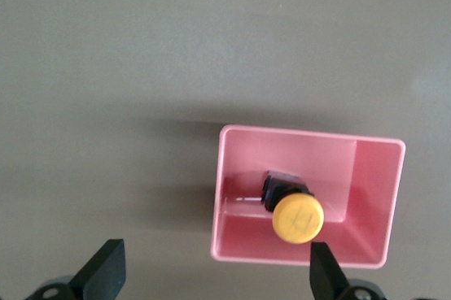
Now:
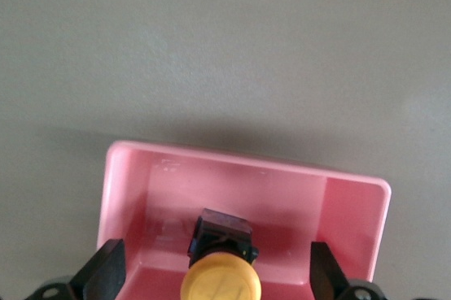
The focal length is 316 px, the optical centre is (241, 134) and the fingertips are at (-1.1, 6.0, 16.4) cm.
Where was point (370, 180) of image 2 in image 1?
[390, 140]
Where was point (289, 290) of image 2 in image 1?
[332, 225]
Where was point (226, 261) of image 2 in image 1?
[300, 197]
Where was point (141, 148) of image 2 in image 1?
[236, 128]
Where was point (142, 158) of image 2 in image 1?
[232, 136]
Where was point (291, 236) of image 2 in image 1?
[332, 187]
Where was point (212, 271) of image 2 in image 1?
[293, 204]
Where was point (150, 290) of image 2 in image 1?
[237, 229]
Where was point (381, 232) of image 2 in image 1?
[399, 179]
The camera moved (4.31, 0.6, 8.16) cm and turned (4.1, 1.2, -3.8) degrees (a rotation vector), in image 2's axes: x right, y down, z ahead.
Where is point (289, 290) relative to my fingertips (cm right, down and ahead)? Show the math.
In image 1: (332, 225)
Lens distortion: small
Corrected for the turn = (332, 225) rotated by (-4.1, -1.2, 3.8) degrees = (320, 255)
Shift in y = 255 - 290 = -35 px
Pixels from centre = 255 - 134 = 121 px
Depth = (focal length * move down - pixels from centre * move ahead) / shift = (316 * 0.6 - 121 * 8.16) / (-35) = (189.6 - 987.36) / (-35) = -797.76 / (-35) = 22.8 cm
Right of the camera = (x - centre x) * depth / focal length = (289 - 241) * 22.8 / 316 = 3.5 cm
Down from the camera = (y - centre y) * depth / focal length = (290 - 134) * 22.8 / 316 = 11.3 cm
Offset = (right, down, depth) - fingertips = (3.5, 11.3, 22.8) - (-1.1, 6.0, 16.4) = (4.6, 5.3, 6.4) cm
Between the fingers? no
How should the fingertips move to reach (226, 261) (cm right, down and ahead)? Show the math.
In image 1: (300, 197)
Lens distortion: small
Corrected for the turn = (300, 197) rotated by (-4.1, -1.2, 3.8) degrees = (289, 224)
Shift in x = 289 - 226 = 63 px
Pixels from centre = 289 - 241 = 48 px
Depth = (focal length * move right - pixels from centre * move ahead) / shift = (316 * 4.31 - 48 * 8.16) / 63 = (1361.96 - 391.68) / 63 = 970.28 / 63 = 15.4 cm
Right of the camera = (x - centre x) * depth / focal length = (226 - 241) * 15.4 / 316 = -0.7 cm
Down from the camera = (y - centre y) * depth / focal length = (261 - 134) * 15.4 / 316 = 6.2 cm
Offset = (right, down, depth) - fingertips = (-0.7, 6.2, 15.4) - (-1.1, 6.0, 16.4) = (0.4, 0.2, -1.0) cm
Between the fingers? yes
